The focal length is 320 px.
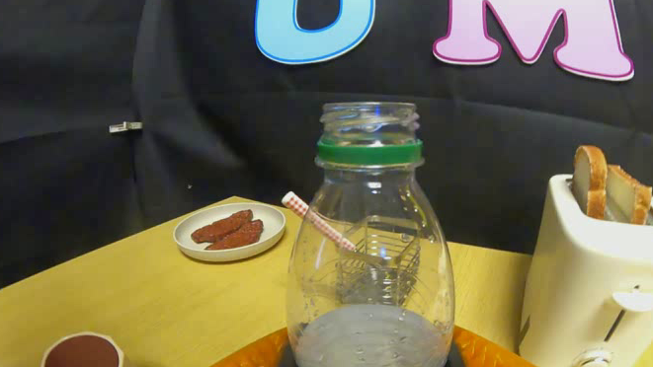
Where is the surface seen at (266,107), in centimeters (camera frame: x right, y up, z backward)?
(-14.4, 20.4, -72.9)

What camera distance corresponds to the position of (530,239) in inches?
18.75

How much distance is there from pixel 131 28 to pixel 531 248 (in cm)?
135.5

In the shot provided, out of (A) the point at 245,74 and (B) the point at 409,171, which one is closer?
(B) the point at 409,171

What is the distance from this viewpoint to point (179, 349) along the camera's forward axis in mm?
296

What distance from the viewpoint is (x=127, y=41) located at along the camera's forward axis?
857mm

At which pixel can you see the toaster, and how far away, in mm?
(604, 285), 139 mm

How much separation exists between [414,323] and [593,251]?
14.9cm

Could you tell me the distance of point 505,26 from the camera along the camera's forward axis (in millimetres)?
411

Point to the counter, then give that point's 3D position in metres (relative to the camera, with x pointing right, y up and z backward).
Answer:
(169, 305), at (-0.227, -0.188, -0.385)

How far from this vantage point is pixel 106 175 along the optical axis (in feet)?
2.95

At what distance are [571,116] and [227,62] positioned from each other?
782mm

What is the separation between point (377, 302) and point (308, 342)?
31mm

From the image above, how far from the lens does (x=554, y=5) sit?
1.156 ft

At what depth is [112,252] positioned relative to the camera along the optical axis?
55.0 cm

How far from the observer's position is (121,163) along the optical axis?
943 mm

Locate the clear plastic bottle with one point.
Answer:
[369,295]

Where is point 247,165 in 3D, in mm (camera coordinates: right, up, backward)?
(-207, 55, -826)

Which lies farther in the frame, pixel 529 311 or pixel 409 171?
pixel 529 311

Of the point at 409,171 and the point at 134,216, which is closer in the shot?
the point at 409,171
